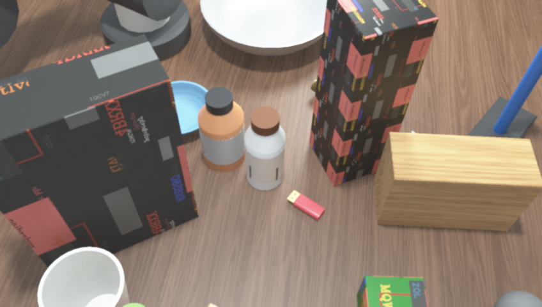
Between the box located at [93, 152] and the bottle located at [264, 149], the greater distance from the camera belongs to the bottle.
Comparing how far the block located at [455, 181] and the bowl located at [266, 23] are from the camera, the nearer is the block.
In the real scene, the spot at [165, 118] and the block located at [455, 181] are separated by 0.282 metres, point to point.
